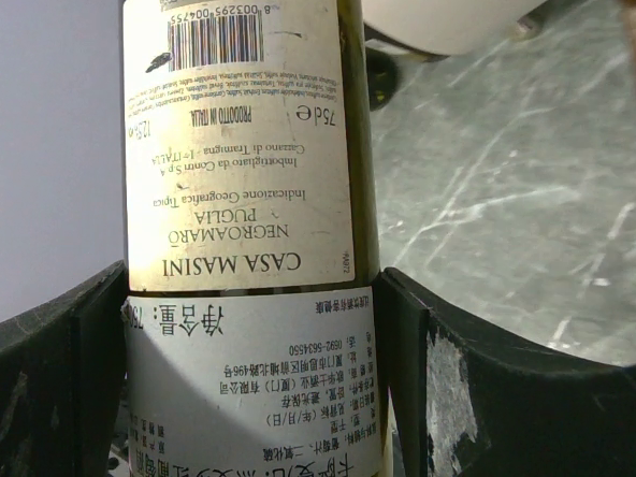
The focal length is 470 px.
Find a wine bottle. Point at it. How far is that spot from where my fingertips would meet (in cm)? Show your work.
Where the fingertips would meet: pixel (261, 275), depth ≈ 14.9 cm
Wine bottle: pixel (259, 391), depth ≈ 9.8 cm
Ahead = object depth - fingertip depth = 9.8 - 14.9 = -5.1 cm
Right of the fingertips ≈ 0.2 cm
Down from the fingertips ≈ 1.8 cm
Total distance = √(ahead² + right² + down²) = √((-5.1)² + 0.2² + 1.8²) = 5.4 cm
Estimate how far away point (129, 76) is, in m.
0.117
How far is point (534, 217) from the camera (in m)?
0.401
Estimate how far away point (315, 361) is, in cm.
10.1
